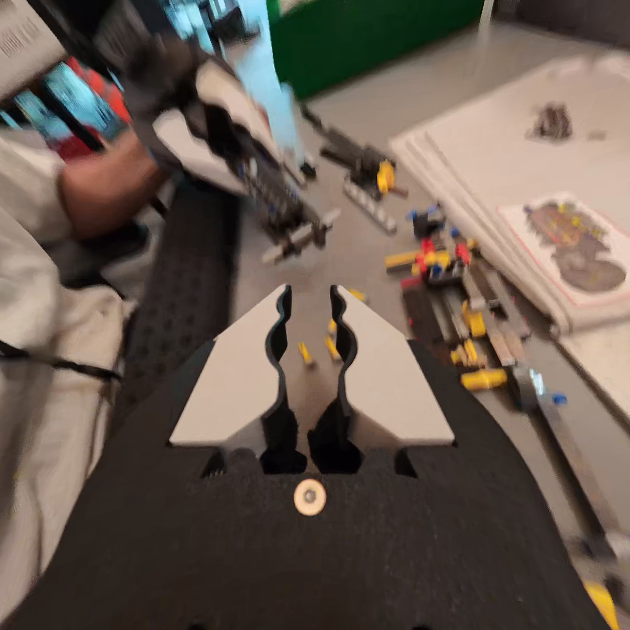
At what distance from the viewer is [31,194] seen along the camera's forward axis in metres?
0.341

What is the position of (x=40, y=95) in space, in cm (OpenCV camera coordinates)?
(-52.3, -41.7, 50.3)

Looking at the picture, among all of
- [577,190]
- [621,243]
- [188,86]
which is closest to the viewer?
[621,243]

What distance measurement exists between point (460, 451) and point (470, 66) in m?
0.450

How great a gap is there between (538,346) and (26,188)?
563 mm

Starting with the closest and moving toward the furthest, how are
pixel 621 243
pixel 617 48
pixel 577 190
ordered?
pixel 621 243 < pixel 577 190 < pixel 617 48

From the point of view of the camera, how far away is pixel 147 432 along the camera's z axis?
6.5 cm

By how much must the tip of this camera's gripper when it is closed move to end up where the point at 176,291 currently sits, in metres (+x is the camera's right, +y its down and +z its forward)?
(-0.136, -0.008, 0.109)

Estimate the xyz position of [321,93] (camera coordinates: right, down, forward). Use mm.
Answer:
(9, -339, 405)

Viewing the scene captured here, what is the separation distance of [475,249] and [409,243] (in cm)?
5.0

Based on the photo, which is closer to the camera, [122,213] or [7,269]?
[7,269]

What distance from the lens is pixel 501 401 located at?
158mm

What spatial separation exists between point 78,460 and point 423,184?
425 mm

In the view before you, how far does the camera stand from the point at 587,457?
13.6 cm

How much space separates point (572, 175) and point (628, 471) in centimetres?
20.5

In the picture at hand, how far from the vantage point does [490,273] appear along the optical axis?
189 mm

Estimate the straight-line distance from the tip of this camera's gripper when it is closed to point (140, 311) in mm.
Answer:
208

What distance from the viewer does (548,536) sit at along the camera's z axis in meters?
0.048

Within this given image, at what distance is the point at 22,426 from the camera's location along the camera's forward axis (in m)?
0.244

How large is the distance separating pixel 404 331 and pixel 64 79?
5.111 m

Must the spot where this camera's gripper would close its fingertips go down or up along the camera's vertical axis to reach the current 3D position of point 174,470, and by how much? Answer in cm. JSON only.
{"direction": "down", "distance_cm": 4.9}

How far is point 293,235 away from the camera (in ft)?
0.613

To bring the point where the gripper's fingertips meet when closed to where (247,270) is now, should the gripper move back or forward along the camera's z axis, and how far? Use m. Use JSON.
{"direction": "forward", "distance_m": 0.123}

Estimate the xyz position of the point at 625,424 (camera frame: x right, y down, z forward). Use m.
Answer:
(0.162, 0.057, 0.138)

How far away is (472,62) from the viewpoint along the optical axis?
322 mm

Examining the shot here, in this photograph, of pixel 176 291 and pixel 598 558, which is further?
pixel 176 291

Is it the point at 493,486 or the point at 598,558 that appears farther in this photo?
the point at 598,558
